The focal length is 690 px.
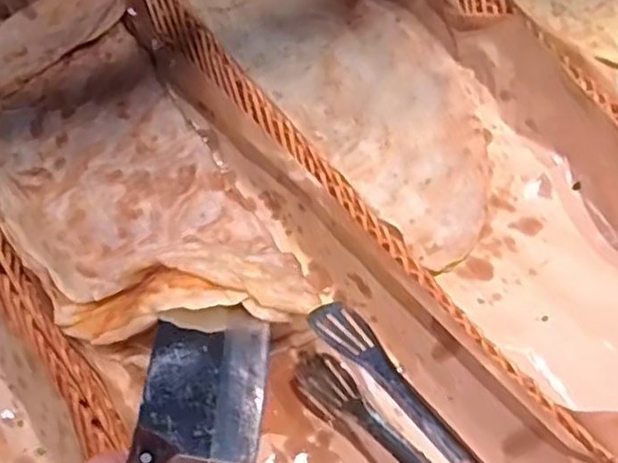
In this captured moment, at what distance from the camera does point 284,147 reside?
2.283ft

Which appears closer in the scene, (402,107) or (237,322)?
(237,322)

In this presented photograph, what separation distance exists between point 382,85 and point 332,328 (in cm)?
39.4

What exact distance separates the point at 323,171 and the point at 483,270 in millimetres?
203

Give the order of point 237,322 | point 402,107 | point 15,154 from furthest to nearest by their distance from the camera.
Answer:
point 402,107 > point 15,154 > point 237,322

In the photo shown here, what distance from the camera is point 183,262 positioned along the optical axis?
0.567 m

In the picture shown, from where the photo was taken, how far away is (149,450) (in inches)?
17.63

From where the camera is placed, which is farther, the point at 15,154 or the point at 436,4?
the point at 436,4

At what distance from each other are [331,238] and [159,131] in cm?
22.5

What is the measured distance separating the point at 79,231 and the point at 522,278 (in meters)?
0.455

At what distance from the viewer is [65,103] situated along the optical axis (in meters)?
0.746

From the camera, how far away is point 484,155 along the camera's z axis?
0.823 m

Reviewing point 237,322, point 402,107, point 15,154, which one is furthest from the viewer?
point 402,107

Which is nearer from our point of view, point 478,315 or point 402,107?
point 478,315

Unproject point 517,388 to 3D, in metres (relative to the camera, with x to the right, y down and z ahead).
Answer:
(0.168, 0.131, 0.584)

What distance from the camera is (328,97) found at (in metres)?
0.836

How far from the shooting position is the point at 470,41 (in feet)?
2.909

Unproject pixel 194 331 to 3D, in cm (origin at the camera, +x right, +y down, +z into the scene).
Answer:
(-9.3, 8.1, 54.4)

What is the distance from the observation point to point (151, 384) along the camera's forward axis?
494 millimetres

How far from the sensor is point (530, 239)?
77.8 centimetres

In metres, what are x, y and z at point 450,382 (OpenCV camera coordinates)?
(0.125, 0.139, 0.637)

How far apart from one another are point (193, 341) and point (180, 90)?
355 millimetres

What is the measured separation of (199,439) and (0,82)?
47.4 cm
